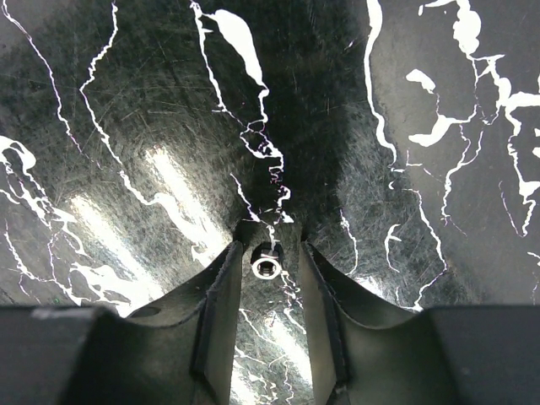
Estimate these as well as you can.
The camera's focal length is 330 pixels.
Prompt: distance from camera to the spot at (425, 38)? Roughly is fine. Answer in a sentence.
Response: I'd estimate 11cm.

Prompt: Please compute the straight-line distance between the spot at (68, 116) and the spot at (425, 38). Roughly is fine. Tell me briefly.
Response: Straight line: 13cm.

Prompt: How far off is the spot at (440, 17) from whoever took this picture? Roughly is fine. Tell me briefly.
Response: Depth: 11cm.

